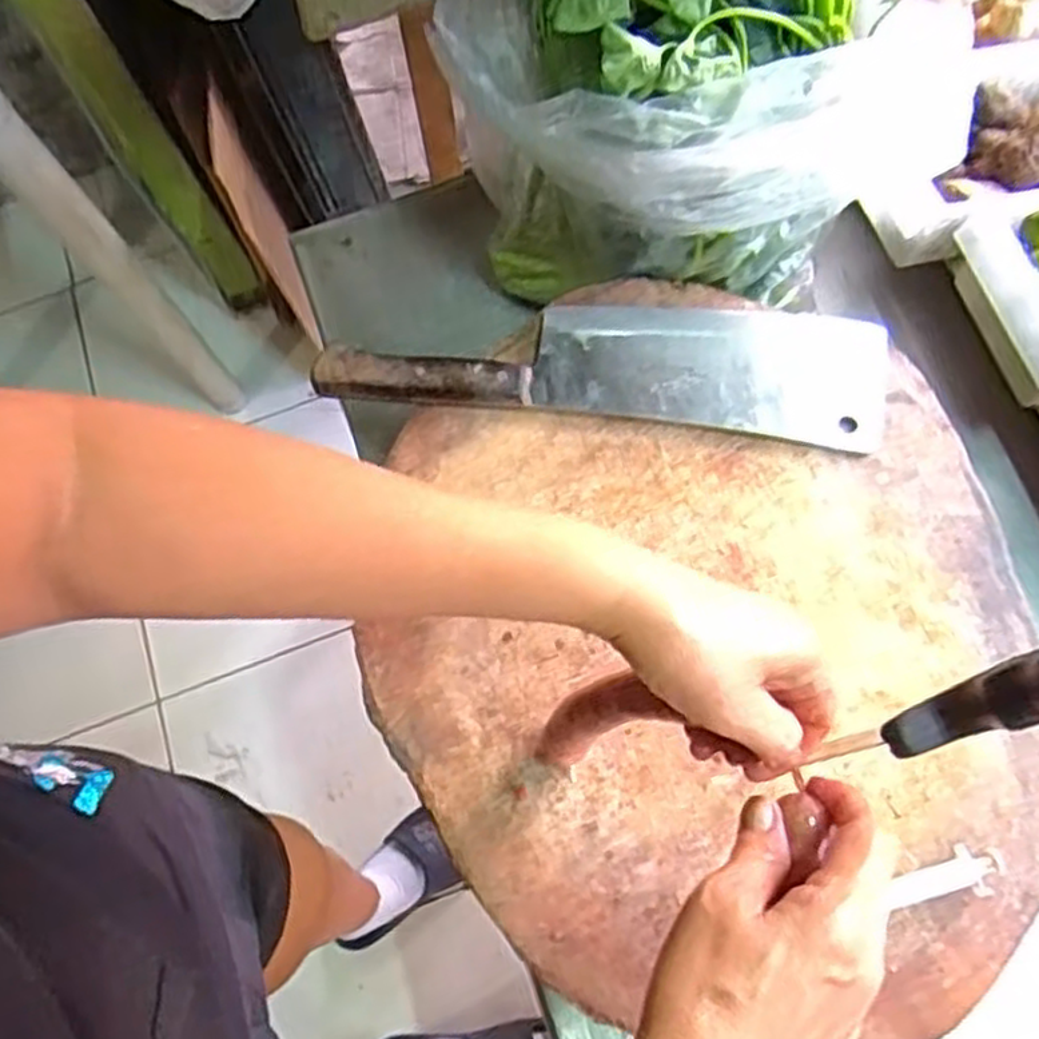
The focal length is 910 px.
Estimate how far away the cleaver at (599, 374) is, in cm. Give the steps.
Edge pixels: (324, 349), (885, 411)
Physical size ~ 37.0 cm
Apparent size = sqrt((885 - 324)**2 + (411 - 349)**2) = 564 px
Depth = focal length * physical size / apparent size = 910 * 37.0 / 564 = 59.7 cm
